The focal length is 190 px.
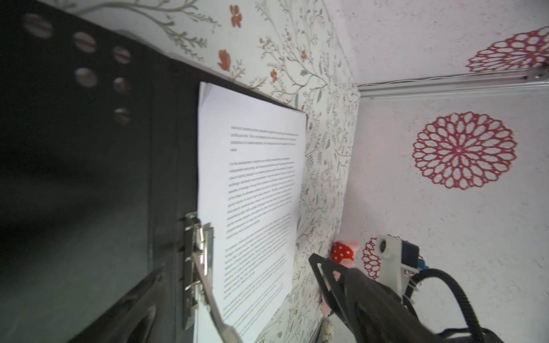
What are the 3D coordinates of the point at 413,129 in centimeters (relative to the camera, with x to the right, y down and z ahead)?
(49.3, -11.9, 60.5)

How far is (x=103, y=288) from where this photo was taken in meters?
0.11

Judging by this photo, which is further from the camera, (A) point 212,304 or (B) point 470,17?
(B) point 470,17

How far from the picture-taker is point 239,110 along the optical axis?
180 mm

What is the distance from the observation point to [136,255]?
12.3 centimetres

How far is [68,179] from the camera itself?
9.3 cm

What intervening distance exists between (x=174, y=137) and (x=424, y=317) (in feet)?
2.71

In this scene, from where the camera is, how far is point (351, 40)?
45.9 centimetres

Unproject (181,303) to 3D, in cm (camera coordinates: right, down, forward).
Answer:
(-6.3, 10.3, 15.7)

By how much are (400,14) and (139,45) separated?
1.596ft

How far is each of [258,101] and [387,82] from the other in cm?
62.8

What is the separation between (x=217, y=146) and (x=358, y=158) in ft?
2.17

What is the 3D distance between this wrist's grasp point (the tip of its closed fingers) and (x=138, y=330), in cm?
5.1

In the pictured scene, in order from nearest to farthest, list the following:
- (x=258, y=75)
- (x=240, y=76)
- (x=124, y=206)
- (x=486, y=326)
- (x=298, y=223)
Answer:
1. (x=124, y=206)
2. (x=240, y=76)
3. (x=258, y=75)
4. (x=298, y=223)
5. (x=486, y=326)

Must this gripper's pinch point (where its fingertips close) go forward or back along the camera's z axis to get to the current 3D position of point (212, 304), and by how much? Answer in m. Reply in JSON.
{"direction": "forward", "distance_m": 0.039}

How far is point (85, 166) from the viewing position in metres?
0.10

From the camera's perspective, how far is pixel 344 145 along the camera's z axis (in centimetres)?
56.1

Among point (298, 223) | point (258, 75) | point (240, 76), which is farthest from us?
point (298, 223)

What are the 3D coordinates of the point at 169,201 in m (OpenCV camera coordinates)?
(-0.063, 0.022, 0.136)

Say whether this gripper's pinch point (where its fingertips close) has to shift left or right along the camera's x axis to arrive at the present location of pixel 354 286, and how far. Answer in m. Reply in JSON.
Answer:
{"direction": "right", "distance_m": 0.044}

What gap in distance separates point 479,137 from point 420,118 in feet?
0.46

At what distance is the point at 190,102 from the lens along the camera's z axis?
0.14 metres

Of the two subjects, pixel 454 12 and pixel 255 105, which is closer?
pixel 255 105

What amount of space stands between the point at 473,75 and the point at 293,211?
2.073 feet

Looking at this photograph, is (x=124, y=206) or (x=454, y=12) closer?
(x=124, y=206)

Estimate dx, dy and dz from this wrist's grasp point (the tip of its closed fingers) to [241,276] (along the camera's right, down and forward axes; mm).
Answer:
(-19, 64, 126)

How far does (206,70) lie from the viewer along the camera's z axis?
15.4 cm
